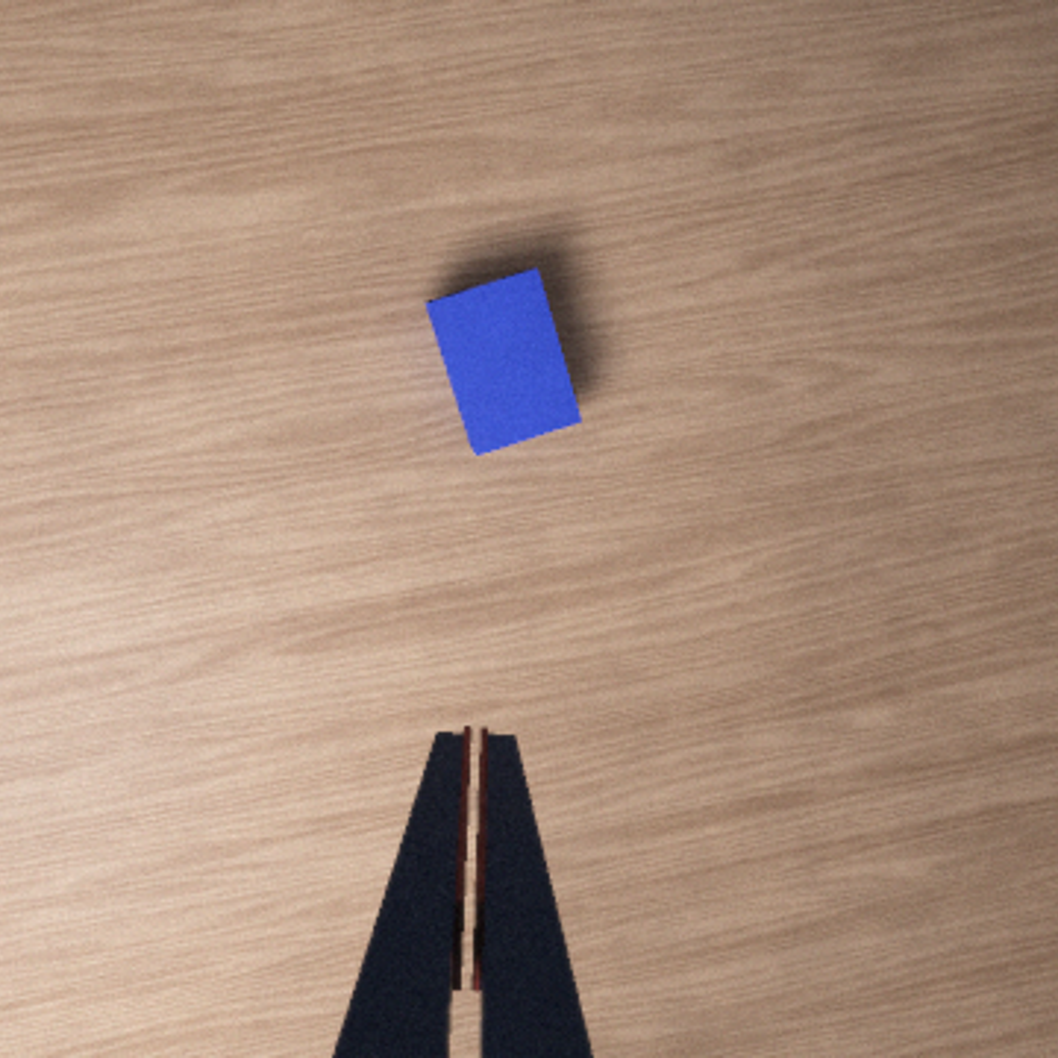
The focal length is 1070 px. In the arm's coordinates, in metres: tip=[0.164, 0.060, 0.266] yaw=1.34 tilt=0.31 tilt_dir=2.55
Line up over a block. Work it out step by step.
Block: pixel (504, 360)
Going straight down, the gripper lands at: (402, 434)
Error right in the picture ≈ 0.030 m
Error up in the picture ≈ 0.028 m
Picture right, in the arm's axes = (cos(yaw), sin(yaw)) = (cos(1.34), sin(1.34)) = (0.229, 0.973)
Picture up, in the arm's axes = (-sin(yaw), cos(yaw)) = (-0.973, 0.229)
Move = error right × picture right + error up × picture up = 0.030 × (0.229, 0.973) + 0.028 × (-0.973, 0.229) = (-0.020, 0.036) m
Goal = tip + move = (0.164, 0.060) + (-0.020, 0.036) = (0.144, 0.096) m
Length of the move = √((-0.020)² + 0.036²) = 0.041 m
Lined up before the move (within 0.02 m)? 0.041 ≥ 0.02, so no
